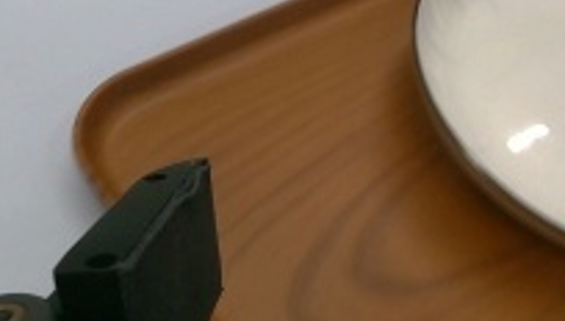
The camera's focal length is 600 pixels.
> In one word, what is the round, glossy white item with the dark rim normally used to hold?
Food
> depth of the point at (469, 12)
It's 265 mm away.
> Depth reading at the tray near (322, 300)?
The depth is 199 mm.
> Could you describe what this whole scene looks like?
A brown tray with rounded corners and a visible grain pattern rests on a pale surface, with a shiny white dish with a dark rim partly in view at the upper right. A black gripper finger reaches in from the lower left.
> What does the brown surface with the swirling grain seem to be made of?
Wood, or a wood-look material
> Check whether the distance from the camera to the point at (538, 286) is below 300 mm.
yes
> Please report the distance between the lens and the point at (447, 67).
It's about 249 mm away.
